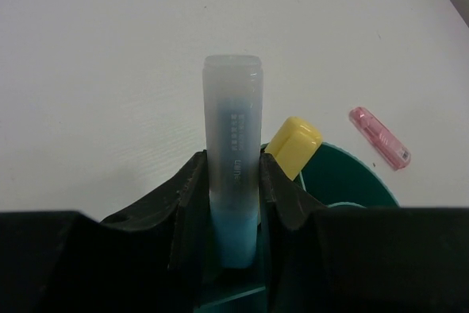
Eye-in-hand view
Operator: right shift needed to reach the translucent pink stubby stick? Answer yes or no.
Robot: yes
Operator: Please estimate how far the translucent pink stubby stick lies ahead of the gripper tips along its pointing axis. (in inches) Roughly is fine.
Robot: 4 inches
